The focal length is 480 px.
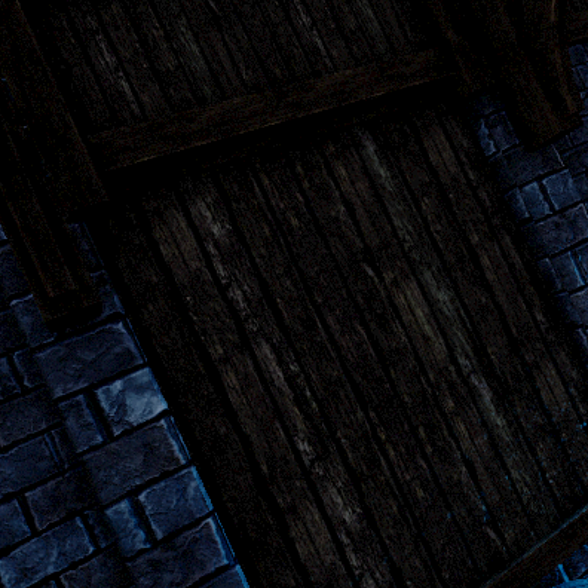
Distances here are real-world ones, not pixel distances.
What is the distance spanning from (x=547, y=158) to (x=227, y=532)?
3030mm

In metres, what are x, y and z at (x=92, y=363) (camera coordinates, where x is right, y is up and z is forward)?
(-0.88, -0.30, 1.96)

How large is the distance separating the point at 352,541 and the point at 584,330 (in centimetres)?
201

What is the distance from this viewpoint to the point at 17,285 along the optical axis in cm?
193

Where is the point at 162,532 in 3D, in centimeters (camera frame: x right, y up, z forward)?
(-57, -103, 188)

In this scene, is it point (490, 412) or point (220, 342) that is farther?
point (490, 412)

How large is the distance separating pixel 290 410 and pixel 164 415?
680 millimetres

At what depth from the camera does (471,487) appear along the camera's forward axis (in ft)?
8.85

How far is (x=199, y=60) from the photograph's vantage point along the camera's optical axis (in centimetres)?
262

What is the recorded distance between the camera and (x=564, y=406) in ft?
10.2

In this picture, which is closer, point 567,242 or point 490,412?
point 490,412

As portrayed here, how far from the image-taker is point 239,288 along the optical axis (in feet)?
8.13

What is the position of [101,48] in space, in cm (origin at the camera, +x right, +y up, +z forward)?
(-96, 119, 242)

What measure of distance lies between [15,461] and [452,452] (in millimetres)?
2252

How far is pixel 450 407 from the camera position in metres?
2.79

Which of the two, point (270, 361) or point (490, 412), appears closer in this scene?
point (270, 361)

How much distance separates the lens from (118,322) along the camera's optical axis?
2053mm

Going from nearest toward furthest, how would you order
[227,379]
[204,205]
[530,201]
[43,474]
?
[43,474], [227,379], [204,205], [530,201]

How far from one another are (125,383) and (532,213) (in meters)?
2.70

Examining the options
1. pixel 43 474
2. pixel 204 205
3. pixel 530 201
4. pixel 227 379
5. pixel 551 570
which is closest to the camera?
pixel 43 474

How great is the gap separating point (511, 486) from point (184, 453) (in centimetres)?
196

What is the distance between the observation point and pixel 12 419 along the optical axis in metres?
1.83

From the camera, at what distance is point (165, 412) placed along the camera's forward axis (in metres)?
2.03
